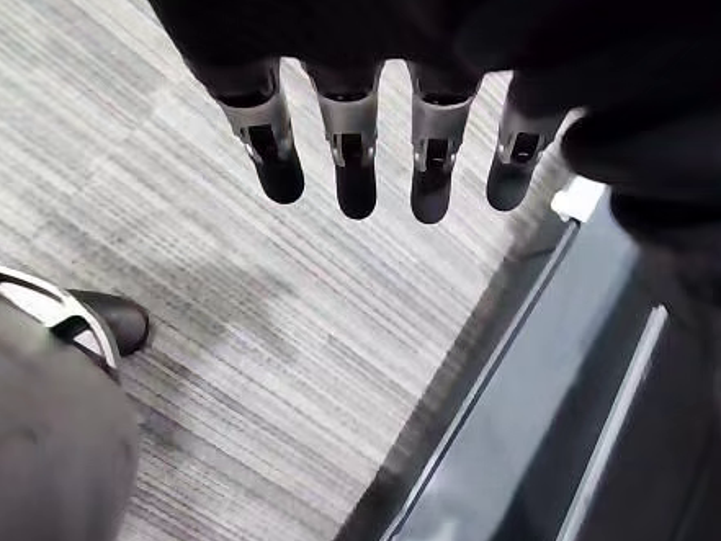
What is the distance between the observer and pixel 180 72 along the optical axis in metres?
0.582

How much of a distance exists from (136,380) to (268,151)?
0.447 metres

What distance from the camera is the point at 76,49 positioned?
1.843ft

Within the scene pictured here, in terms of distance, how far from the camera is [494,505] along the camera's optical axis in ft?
1.457

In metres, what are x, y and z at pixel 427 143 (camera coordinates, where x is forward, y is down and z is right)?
(0.154, -0.038, 0.021)

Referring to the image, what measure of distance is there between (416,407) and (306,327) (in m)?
0.162

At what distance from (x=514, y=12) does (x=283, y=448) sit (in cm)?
53.8

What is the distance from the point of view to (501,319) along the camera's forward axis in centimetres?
54.0

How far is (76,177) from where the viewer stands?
0.542m

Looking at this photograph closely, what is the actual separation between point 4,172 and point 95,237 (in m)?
0.096

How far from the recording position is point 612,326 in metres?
0.507

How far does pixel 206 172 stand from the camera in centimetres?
57.3

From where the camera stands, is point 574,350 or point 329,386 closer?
point 574,350

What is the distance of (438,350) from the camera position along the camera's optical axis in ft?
1.970

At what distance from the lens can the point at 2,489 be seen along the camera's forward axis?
0.167m

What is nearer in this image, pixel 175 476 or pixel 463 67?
pixel 463 67

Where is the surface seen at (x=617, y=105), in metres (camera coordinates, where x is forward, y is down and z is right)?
(0.063, -0.021, 0.033)

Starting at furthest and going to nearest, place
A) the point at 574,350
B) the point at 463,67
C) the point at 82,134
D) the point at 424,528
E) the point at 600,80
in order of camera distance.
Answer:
the point at 82,134 → the point at 574,350 → the point at 424,528 → the point at 463,67 → the point at 600,80

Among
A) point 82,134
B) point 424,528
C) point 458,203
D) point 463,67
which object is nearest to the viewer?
point 463,67

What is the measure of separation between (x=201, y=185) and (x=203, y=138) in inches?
2.03

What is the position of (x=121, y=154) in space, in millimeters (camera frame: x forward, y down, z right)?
(556, -115, -240)

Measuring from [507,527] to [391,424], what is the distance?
0.578 ft

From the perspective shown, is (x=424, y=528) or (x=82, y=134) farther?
(x=82, y=134)
